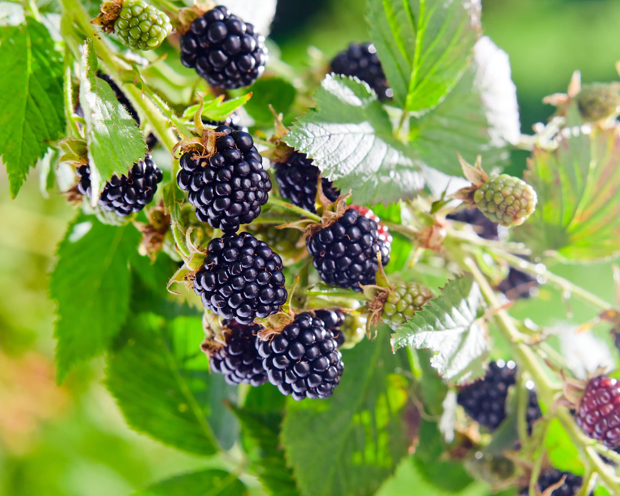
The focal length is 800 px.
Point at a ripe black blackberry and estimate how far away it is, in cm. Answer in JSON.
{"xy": [226, 182], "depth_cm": 16.7}
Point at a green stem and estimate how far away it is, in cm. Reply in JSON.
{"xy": [294, 209], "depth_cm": 18.0}
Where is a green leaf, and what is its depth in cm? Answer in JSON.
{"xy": [90, 288], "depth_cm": 23.6}
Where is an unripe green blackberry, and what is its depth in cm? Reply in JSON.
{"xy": [506, 200], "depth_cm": 19.0}
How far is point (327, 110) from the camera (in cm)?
19.5
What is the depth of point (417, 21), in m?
0.21
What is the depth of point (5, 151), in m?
0.19
